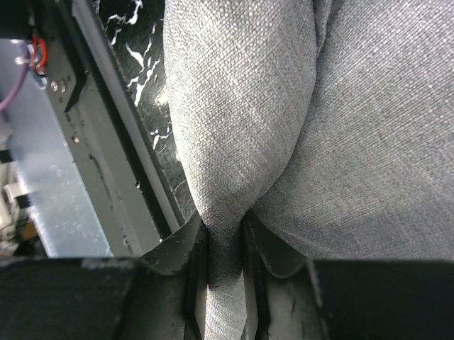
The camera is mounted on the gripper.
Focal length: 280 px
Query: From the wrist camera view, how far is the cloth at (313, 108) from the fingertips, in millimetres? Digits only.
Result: 70
